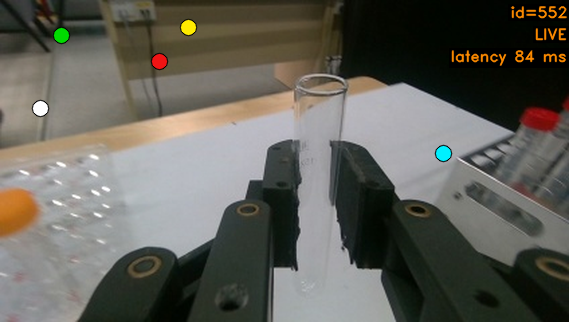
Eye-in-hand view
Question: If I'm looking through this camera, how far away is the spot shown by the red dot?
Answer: 140 cm

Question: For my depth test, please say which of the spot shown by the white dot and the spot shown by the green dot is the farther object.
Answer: the spot shown by the green dot

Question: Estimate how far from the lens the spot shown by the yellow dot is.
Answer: 138 cm

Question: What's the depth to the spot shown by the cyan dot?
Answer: 41 cm

